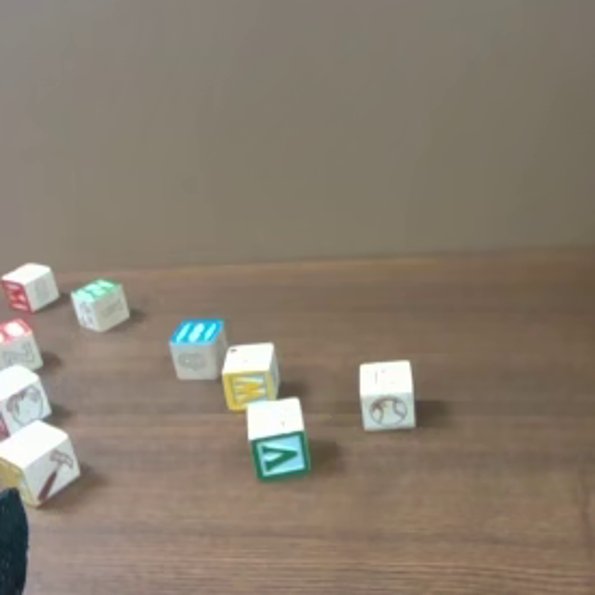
- Towing the small wooden cube at 33,455 and the green-faced cube at 100,300 away from the lens together, is the small wooden cube at 33,455 the trailing one?
- yes
- Would pushing the green-faced cube at 100,300 to the right, as seen from the camera, move it toward the yellow cube at 248,367?
- yes
- Suppose we store range-from-camera for the green-faced cube at 100,300 and the small wooden cube at 33,455. Which gets the minimum of the two ranges, the small wooden cube at 33,455 or the green-faced cube at 100,300?
- the small wooden cube
- A point further along the ray from the yellow cube at 248,367 past the green-faced cube at 100,300 lies on which side of the green-faced cube at 100,300, left or right?
- left
